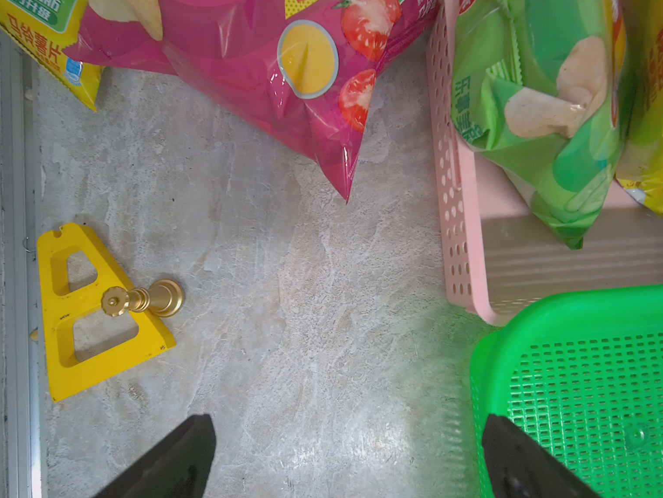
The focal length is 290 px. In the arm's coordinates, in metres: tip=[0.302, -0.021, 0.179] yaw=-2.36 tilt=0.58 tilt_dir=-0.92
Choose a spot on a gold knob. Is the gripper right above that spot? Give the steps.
Gold knob: at (142, 298)
Where the gripper would land: (335, 338)
Error right in the picture ≈ -0.141 m
Error up in the picture ≈ 0.034 m
Picture right, in the arm's axes = (cos(yaw), sin(yaw)) = (cos(-2.36), sin(-2.36)) = (-0.710, -0.704)
Picture up, in the arm's axes = (-sin(yaw), cos(yaw)) = (0.704, -0.710)
Move = error right * picture right + error up * picture up = -0.141 * (-0.710, -0.704) + 0.034 * (0.704, -0.710) = (0.124, 0.075) m
Goal = tip + move = (0.302, -0.021) + (0.124, 0.075) = (0.426, 0.054) m
Distance to move = sqrt(0.124^2 + 0.075^2) = 0.145 m
Lined up (within 0.02 m)? 0.145 >= 0.02, so no
